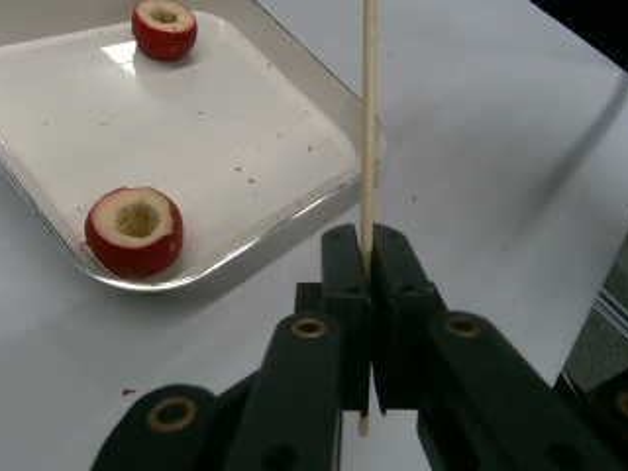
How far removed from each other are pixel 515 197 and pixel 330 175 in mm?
116

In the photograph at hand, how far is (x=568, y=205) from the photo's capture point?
259 mm

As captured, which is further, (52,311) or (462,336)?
(52,311)

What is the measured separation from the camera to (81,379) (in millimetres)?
130

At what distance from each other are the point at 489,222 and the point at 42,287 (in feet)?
0.673

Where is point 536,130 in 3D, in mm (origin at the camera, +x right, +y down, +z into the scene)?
(154, -73, 293)

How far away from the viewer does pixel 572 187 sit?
0.886 feet

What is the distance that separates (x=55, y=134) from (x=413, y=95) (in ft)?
0.652

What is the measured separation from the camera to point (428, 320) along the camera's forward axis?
7.2 centimetres

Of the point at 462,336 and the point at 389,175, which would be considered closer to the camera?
the point at 462,336

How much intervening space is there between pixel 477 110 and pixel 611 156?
4.44 inches

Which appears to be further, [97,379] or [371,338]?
[97,379]

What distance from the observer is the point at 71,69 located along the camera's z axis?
0.188 meters

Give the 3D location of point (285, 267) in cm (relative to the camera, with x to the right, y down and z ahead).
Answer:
(-1.1, 1.3, 17.4)

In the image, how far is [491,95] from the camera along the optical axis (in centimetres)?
29.9

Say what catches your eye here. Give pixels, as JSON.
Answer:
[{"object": "brittle wooden skewer", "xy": [367, 118]}]

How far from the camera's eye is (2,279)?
138 millimetres

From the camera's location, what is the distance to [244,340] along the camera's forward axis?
6.00 inches
